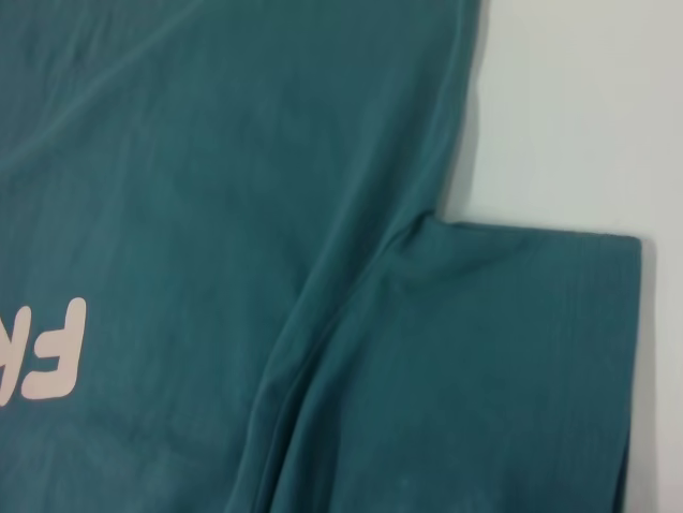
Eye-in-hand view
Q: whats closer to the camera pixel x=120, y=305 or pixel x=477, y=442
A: Pixel x=477, y=442.
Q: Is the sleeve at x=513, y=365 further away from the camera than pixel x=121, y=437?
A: No.
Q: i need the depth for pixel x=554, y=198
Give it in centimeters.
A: 23.4 centimetres.
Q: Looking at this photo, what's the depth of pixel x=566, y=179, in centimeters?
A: 23.4 centimetres.
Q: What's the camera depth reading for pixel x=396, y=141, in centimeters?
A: 26.5 centimetres.
